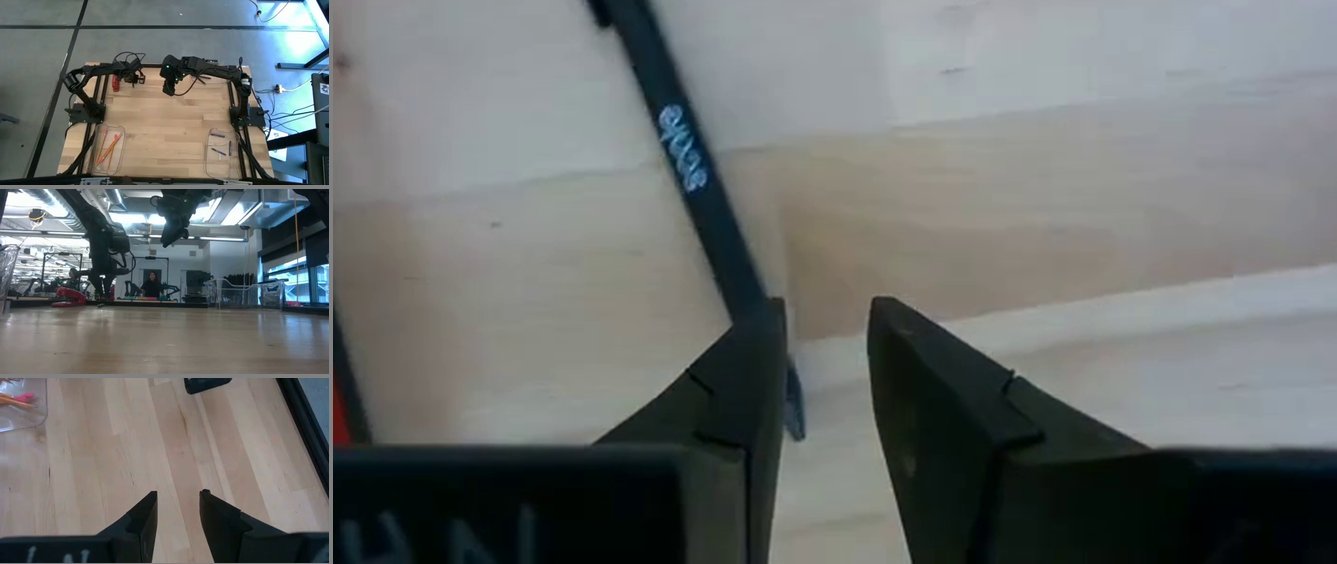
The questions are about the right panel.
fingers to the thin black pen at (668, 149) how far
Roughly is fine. Estimated at 0.06 m.
